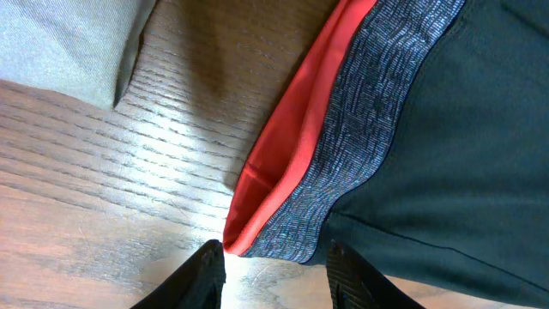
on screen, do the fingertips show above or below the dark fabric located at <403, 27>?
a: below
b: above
a: below
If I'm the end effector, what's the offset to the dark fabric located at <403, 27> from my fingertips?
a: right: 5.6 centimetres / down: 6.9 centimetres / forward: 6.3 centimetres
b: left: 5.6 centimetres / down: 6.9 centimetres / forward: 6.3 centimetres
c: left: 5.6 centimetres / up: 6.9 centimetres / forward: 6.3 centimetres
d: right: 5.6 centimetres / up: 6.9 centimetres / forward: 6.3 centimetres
d: right: 5.6 centimetres / up: 6.9 centimetres / forward: 6.3 centimetres
